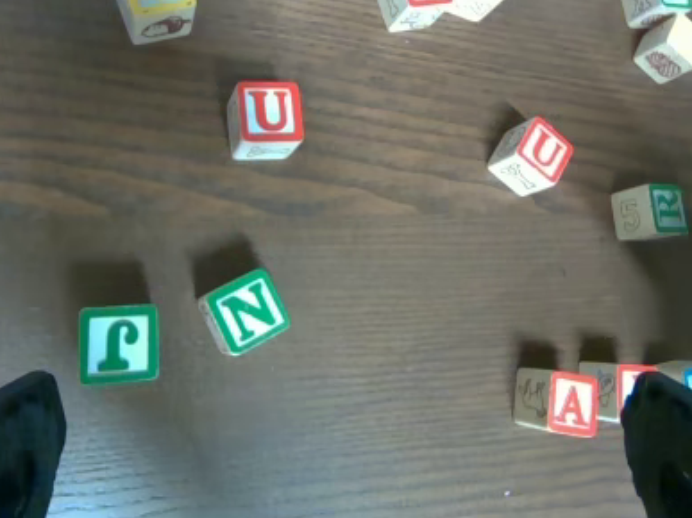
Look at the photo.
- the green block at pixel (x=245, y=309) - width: 32 millimetres
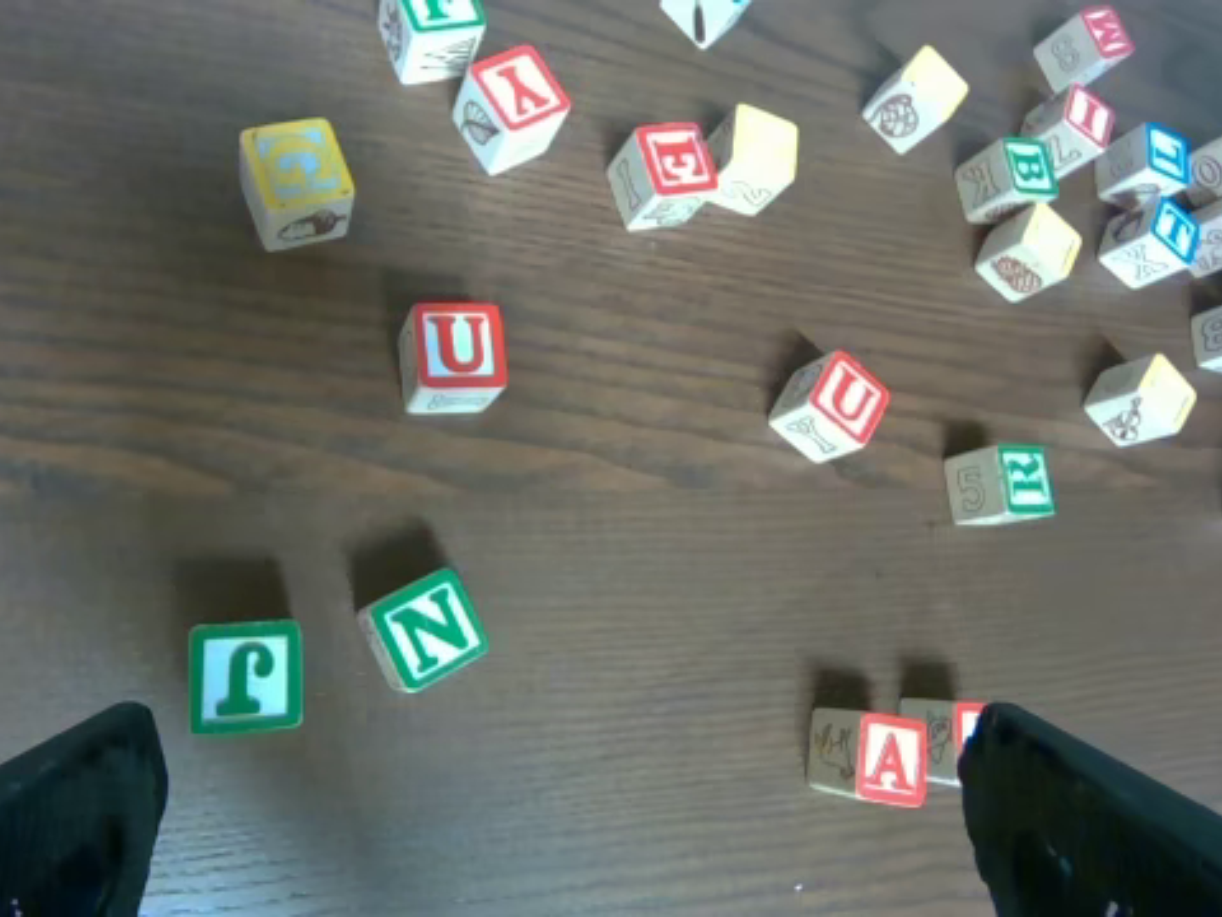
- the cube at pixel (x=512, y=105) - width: 42 millimetres
